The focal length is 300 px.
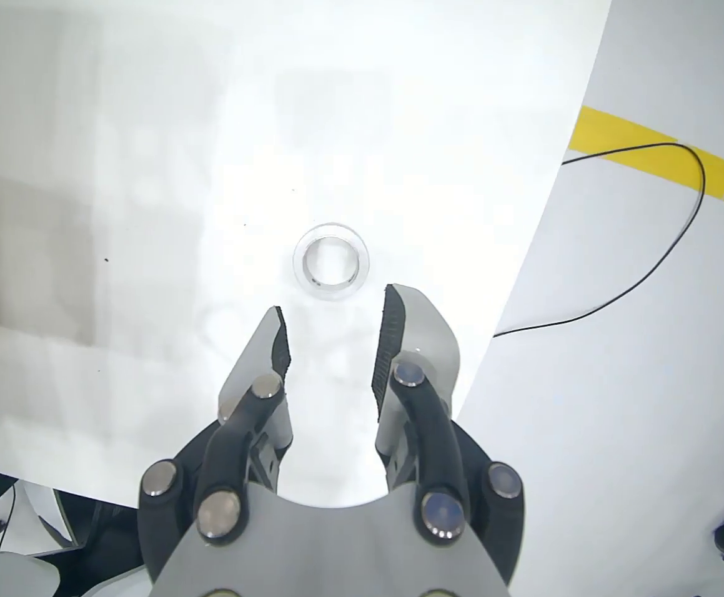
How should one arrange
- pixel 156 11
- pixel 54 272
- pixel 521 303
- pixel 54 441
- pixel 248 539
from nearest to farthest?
pixel 248 539 → pixel 156 11 → pixel 54 272 → pixel 54 441 → pixel 521 303

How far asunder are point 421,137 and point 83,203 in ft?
0.744

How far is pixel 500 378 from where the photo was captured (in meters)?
0.902

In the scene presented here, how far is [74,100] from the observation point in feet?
0.540

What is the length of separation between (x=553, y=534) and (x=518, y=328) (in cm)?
92.7

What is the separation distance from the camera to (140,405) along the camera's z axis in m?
0.250

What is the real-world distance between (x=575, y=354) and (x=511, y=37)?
3.109ft

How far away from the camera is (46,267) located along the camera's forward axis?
203 millimetres

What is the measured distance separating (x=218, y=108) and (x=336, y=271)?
12.4 centimetres

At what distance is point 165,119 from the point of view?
0.172 m

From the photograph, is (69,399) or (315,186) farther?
(69,399)

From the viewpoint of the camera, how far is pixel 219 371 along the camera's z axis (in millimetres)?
239

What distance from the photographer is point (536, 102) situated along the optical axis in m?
0.177

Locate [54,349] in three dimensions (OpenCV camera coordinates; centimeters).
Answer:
(-25.4, 4.3, 22.8)

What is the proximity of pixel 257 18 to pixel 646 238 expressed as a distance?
3.385 ft

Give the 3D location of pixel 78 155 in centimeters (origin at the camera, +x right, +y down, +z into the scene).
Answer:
(-18.3, -9.2, 17.7)

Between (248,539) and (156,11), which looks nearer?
(248,539)

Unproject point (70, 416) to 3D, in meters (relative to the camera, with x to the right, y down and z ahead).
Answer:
(-0.265, 0.109, 0.253)

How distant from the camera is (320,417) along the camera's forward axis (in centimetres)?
25.8

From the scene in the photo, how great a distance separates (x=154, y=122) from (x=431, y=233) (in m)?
0.188

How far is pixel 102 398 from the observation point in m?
0.246

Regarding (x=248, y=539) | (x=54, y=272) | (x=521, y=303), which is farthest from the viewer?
(x=521, y=303)

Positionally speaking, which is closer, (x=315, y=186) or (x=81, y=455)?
(x=315, y=186)
